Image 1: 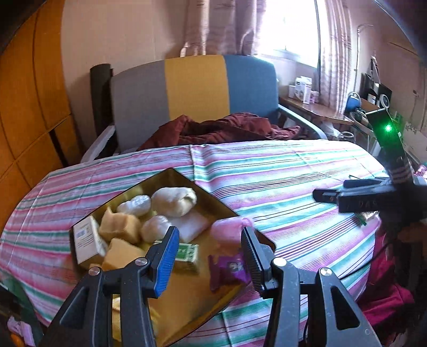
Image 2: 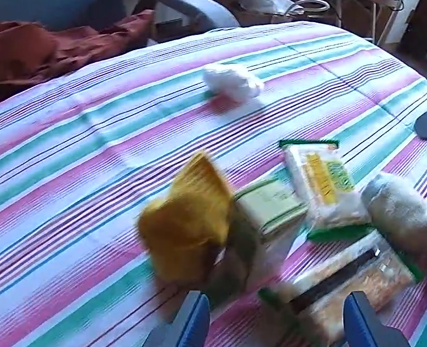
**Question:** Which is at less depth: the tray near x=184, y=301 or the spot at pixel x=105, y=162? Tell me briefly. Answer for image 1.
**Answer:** The tray near x=184, y=301, by the look of it.

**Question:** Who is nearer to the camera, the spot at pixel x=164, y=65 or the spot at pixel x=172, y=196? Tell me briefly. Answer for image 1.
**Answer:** The spot at pixel x=172, y=196 is in front.

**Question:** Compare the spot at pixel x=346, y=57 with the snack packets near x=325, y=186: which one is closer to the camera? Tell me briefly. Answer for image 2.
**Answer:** The snack packets near x=325, y=186, it seems.

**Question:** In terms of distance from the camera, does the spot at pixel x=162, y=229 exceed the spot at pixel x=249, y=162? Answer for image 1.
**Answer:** no

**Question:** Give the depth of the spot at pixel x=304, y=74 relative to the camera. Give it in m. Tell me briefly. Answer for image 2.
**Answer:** Estimated at 0.432 m.

